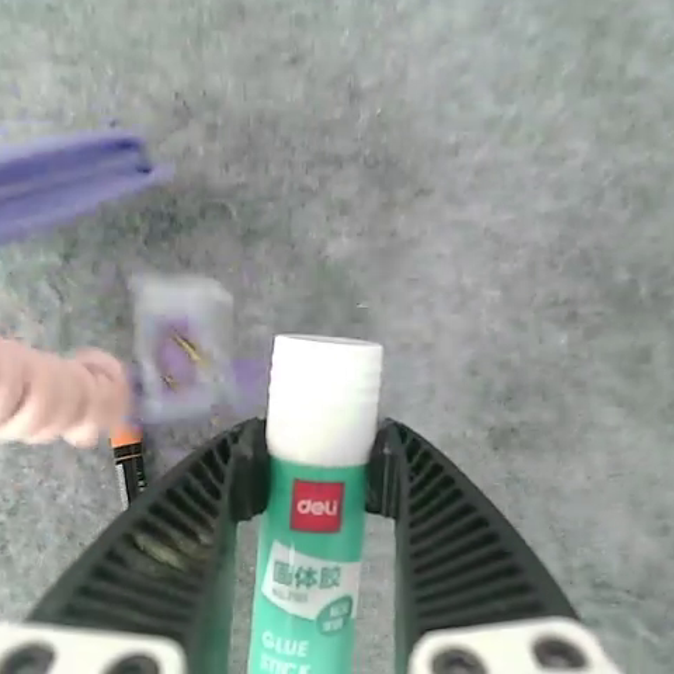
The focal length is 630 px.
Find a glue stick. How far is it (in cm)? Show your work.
Position in the image: (320, 400)
Edges: (268, 503), (362, 511)
Apparent size = sqrt((362 - 268)^2 + (511 - 503)^2) = 94 px
Actual size: about 1.8 cm
Depth = focal length * actual size / apparent size = 630 * 1.8 / 94 = 12.1 cm
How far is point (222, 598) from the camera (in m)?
0.09
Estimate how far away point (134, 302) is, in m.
0.27
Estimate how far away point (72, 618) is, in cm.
7.8
